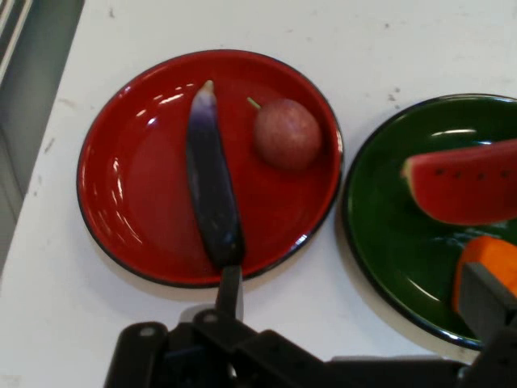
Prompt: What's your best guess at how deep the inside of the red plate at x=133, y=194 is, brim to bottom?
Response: Approx. 3.5 cm.

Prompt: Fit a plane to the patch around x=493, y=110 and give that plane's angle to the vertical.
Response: Approx. 35 deg.

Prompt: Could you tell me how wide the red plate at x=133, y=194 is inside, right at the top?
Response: Approx. 23.1 cm.

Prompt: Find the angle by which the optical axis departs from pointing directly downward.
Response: Approx. 28 deg.

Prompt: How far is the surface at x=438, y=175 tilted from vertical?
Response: Approx. 29 deg.

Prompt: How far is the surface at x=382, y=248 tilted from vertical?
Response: Approx. 53 deg.

